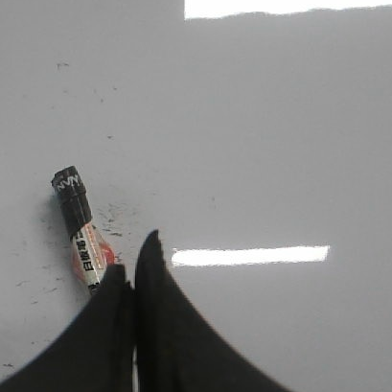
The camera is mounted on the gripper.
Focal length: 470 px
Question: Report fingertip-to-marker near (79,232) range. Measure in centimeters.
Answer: 20.0

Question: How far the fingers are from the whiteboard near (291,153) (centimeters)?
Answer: 26.4

